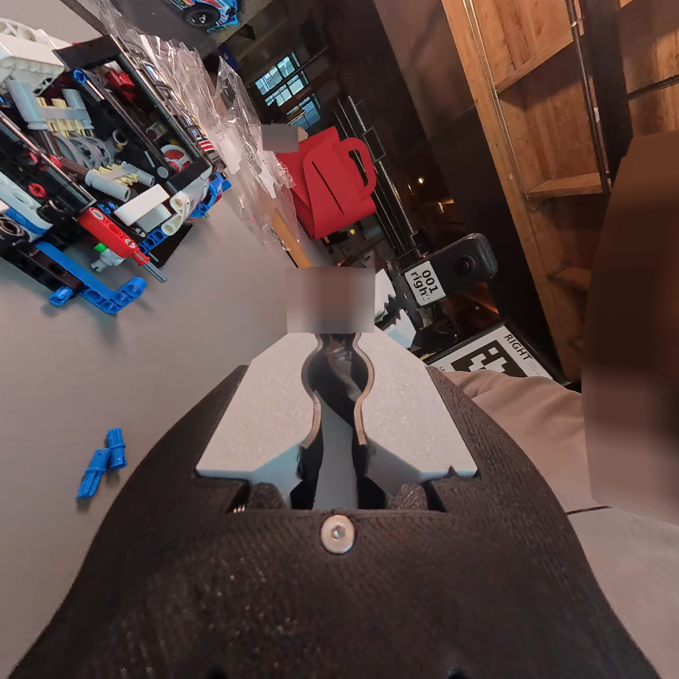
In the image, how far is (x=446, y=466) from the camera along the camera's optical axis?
0.07 m

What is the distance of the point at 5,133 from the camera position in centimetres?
10.5

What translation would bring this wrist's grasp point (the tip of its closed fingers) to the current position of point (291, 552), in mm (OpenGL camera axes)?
(-8, -50, 105)

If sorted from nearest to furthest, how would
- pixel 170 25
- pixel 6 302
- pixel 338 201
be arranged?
pixel 6 302 < pixel 170 25 < pixel 338 201

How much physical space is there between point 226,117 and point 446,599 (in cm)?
56.3

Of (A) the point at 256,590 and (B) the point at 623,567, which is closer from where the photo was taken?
(A) the point at 256,590

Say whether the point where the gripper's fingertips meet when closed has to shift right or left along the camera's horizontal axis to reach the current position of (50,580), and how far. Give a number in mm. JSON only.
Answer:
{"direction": "left", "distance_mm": 82}

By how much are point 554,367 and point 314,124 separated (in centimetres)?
533.4

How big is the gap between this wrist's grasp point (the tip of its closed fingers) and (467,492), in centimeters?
10.7

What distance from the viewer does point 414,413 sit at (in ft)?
0.26

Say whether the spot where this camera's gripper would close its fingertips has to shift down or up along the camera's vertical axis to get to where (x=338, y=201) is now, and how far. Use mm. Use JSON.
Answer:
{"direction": "up", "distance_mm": 458}

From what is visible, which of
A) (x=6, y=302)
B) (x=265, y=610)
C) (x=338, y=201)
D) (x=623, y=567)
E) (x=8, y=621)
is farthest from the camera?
(x=338, y=201)

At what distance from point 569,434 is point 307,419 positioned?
356 mm

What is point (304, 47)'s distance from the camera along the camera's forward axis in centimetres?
406.5

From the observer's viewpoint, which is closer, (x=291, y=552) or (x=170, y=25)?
(x=291, y=552)

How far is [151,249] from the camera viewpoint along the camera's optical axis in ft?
0.64

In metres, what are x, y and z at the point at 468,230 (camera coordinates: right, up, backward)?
(1.865, 1.584, -4.122)

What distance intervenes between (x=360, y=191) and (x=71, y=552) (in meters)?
1.07

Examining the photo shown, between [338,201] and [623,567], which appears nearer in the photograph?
[623,567]

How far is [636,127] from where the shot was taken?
2410 millimetres

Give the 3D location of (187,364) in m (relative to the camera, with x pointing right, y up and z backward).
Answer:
(-0.095, -0.016, -0.178)

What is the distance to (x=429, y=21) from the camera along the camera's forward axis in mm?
3119

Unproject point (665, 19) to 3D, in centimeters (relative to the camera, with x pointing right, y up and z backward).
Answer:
(219.7, 215.6, -191.8)

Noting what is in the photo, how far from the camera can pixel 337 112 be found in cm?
457.1

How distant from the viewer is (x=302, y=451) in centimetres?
6.9

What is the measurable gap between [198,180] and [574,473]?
1.371 feet

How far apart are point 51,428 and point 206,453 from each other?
7.6cm
